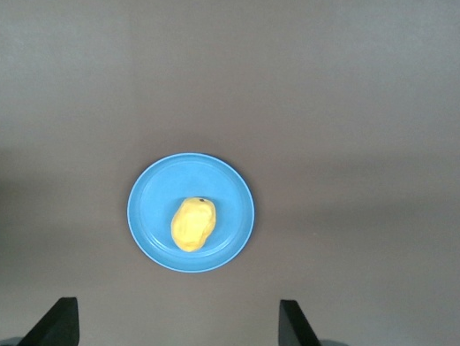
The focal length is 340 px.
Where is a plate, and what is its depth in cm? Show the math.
Pixel: (181, 176)
Edges: (127, 212), (253, 212)
Size in pixels = 253 - 127 = 126 px
Real size: about 20.0 cm
Distance = focal length * real size / size in pixels = 340 * 20.0 / 126 = 54.0 cm
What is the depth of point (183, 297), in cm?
59.6
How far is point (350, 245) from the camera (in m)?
0.562
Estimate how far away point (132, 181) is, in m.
0.543
